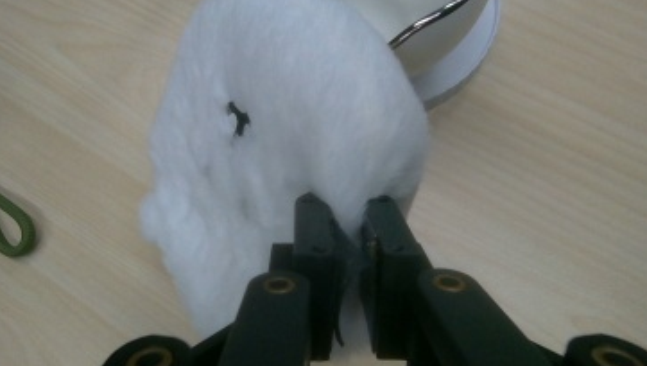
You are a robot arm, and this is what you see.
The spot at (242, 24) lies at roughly 11.1 cm from the camera.
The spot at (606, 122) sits 25.4 cm from the camera.
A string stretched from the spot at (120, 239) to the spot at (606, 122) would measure 31.9 cm.
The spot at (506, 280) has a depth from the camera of 23.0 cm.
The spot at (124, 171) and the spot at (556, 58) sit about 30.0 cm from each other.
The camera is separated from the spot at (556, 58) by 26.7 cm.
